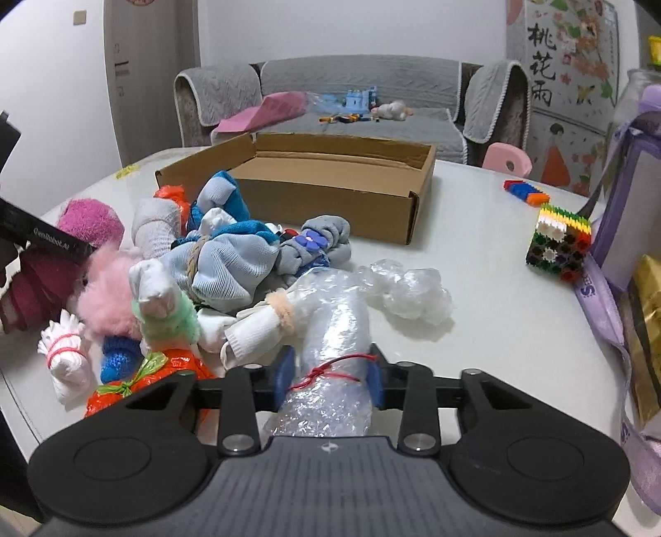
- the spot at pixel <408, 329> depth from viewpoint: 19.0 cm
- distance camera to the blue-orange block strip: 35.5 cm
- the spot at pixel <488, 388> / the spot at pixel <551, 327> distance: 15.3 cm
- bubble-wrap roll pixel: <331, 331>
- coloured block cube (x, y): <558, 244>
